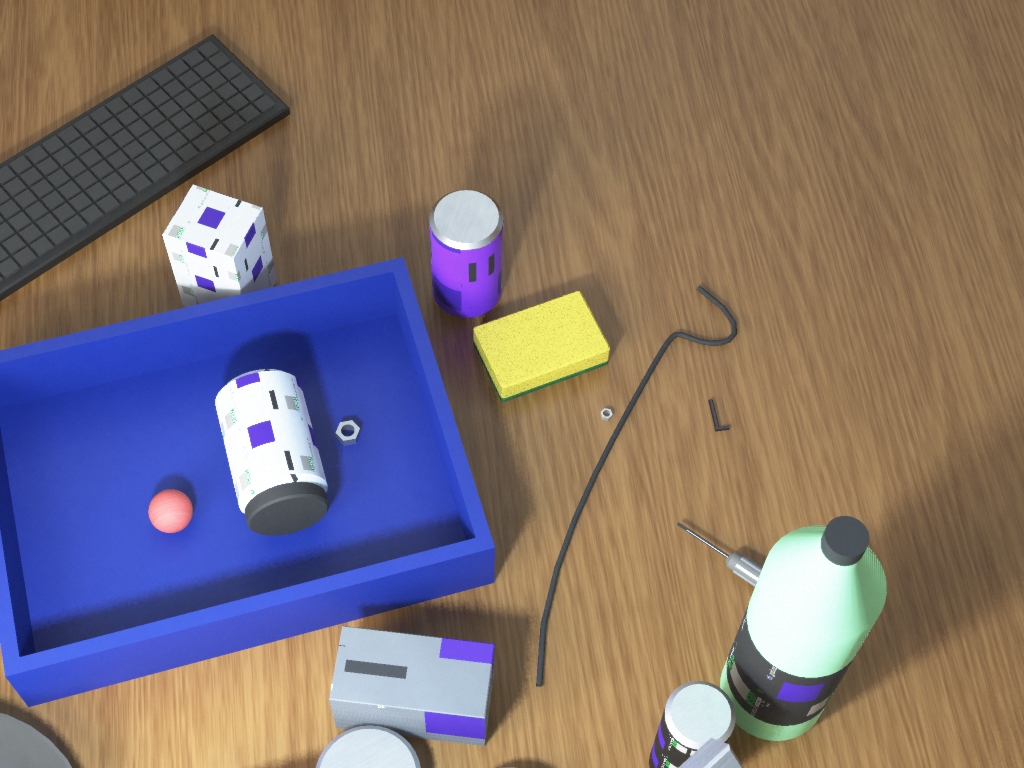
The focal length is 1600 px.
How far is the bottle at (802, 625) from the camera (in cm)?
115.3
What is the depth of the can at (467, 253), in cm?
144.2
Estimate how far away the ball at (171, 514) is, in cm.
137.7
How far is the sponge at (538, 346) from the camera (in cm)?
150.7
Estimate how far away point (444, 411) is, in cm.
137.9
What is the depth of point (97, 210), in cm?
154.7
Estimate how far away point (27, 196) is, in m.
1.554
